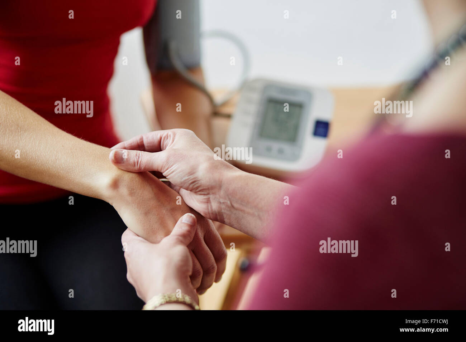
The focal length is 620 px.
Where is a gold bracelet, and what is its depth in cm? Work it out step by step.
Pixel: (169, 299)
Opposite edges: (145, 303), (193, 300)
Apparent size = √((193 − 145)² + (303 − 300)²) = 48 px
Physical size ≈ 4.7 cm
Depth = focal length × physical size ÷ apparent size = 620 × 4.7 ÷ 48 = 60.7 cm
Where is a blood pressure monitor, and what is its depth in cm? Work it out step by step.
Pixel: (282, 125)
Opposite edges: (231, 125), (329, 125)
Apparent size = 329 − 231 = 98 px
Physical size ≈ 14.8 cm
Depth = focal length × physical size ÷ apparent size = 620 × 14.8 ÷ 98 = 93.6 cm
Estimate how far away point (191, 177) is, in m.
0.685
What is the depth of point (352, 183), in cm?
48.7
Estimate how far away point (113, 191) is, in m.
0.679
